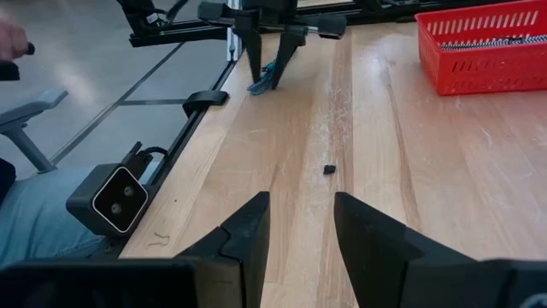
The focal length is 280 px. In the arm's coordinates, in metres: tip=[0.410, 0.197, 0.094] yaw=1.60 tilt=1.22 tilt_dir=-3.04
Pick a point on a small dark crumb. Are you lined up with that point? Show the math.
Small dark crumb: pixel (329, 169)
Going straight down, the gripper lands at: (321, 305)
Error right in the picture ≈ 0.021 m
Error up in the picture ≈ 0.113 m
Picture right, in the arm's axes = (cos(yaw), sin(yaw)) = (cos(1.60), sin(1.60)) = (-0.029, 1.000)
Picture up, in the arm's axes = (-sin(yaw), cos(yaw)) = (-1.000, -0.029)
Move = error right · picture right + error up · picture up = 0.021 · (-0.029, 1.000) + 0.113 · (-1.000, -0.029) = (-0.114, 0.018) m
Goal = tip + move = (0.410, 0.197) + (-0.114, 0.018) = (0.296, 0.215) m
Distance to move = √((-0.114)² + 0.018²) = 0.115 m
Lined up (within 0.02 m)? 0.115 ≥ 0.02, so no
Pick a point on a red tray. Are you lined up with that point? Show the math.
Red tray: pixel (506, 68)
Going straight down, the gripper lands at: (321, 305)
Error right in the picture ≈ 0.207 m
Error up in the picture ≈ 0.191 m
Picture right, in the arm's axes = (cos(yaw), sin(yaw)) = (cos(1.60), sin(1.60)) = (-0.029, 1.000)
Picture up, in the arm's axes = (-sin(yaw), cos(yaw)) = (-1.000, -0.029)
Move = error right · picture right + error up · picture up = 0.207 · (-0.029, 1.000) + 0.191 · (-1.000, -0.029) = (-0.197, 0.201) m
Goal = tip + move = (0.410, 0.197) + (-0.197, 0.201) = (0.213, 0.398) m
Distance to move = √((-0.197)² + 0.201²) = 0.281 m
Lined up (within 0.02 m)? 0.281 ≥ 0.02, so no
